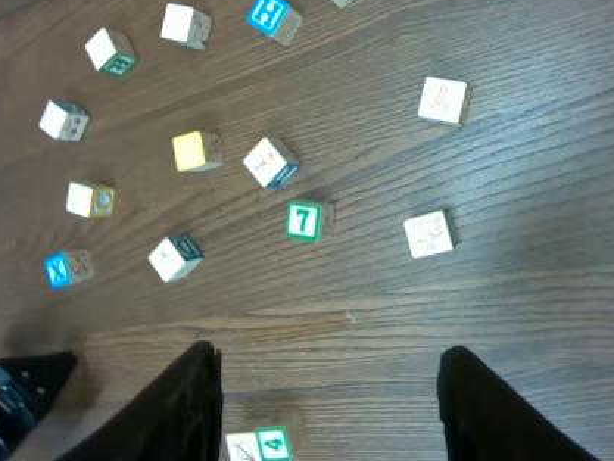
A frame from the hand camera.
Operator: In a left-right mirrored copy of the photo, which side of the blue-topped cube at pixel <276, 18> is the teal-topped cube at pixel <108, 47> on, left or right?
Robot: right
Operator: If the picture were rotated 90 degrees to the right, would the blue-topped cube at pixel <276, 18> sit below or above the teal-topped cube at pixel <108, 47>?
Robot: below
